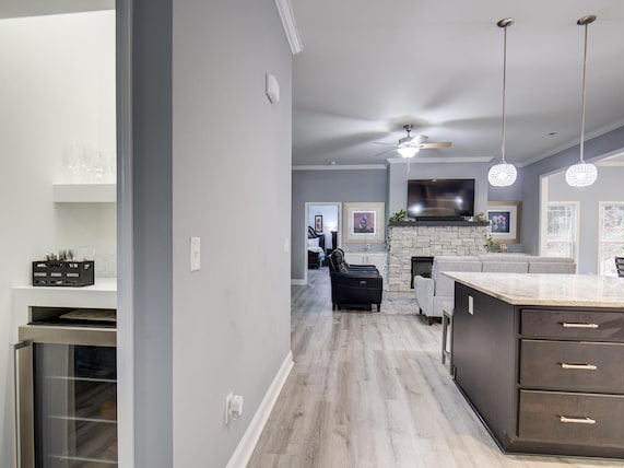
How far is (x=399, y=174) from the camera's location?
7175 mm

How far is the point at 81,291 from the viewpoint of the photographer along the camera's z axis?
1376 millimetres

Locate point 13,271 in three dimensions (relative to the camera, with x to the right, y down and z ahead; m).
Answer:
(-1.28, 0.16, 1.43)

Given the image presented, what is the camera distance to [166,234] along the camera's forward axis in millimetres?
1032

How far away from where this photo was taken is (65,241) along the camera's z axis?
65.0 inches

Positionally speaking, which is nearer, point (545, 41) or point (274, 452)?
point (274, 452)

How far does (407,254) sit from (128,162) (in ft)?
21.3

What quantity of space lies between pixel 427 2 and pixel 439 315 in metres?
3.50

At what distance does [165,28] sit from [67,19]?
108cm

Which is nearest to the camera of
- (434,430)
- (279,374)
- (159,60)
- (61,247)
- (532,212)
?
(159,60)

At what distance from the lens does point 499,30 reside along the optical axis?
8.76ft

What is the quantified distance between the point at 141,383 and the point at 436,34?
3.14 m

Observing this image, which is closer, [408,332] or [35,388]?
[35,388]

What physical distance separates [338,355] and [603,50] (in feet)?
12.2

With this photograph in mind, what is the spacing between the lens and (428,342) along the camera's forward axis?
3700 millimetres

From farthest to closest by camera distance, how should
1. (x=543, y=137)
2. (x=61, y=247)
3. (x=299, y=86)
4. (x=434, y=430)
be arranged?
1. (x=543, y=137)
2. (x=299, y=86)
3. (x=434, y=430)
4. (x=61, y=247)

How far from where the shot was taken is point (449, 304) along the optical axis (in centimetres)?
370

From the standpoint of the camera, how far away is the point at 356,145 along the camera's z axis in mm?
6216

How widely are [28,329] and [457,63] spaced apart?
3785 millimetres

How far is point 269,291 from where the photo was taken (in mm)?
2294

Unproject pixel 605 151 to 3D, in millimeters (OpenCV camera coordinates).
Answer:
(4614, -1293, 5140)

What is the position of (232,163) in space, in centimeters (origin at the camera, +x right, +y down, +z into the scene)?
(-37, -33, 155)
